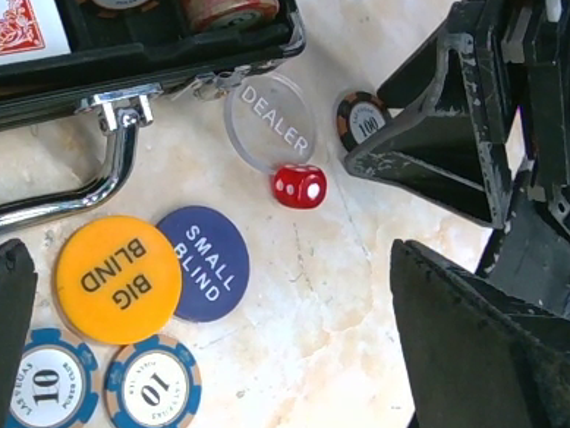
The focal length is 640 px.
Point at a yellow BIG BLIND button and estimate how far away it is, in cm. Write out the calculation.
Position in the image: (116, 273)
Edges: (117, 216), (117, 343)
Size in the image = 343 - 216 = 127 px
Real size: about 4.8 cm
Distance from the camera = focal length * real size / size in the image = 640 * 4.8 / 127 = 24.2 cm
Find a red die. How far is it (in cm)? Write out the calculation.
Position in the image: (298, 182)
Edges: (271, 187), (326, 187)
Size in the image = 326 - 271 = 55 px
Real size: about 2.4 cm
Distance from the camera = focal length * real size / size in the image = 640 * 2.4 / 55 = 27.9 cm
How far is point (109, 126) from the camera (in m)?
0.224
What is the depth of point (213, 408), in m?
0.253
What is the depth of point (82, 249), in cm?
23.7
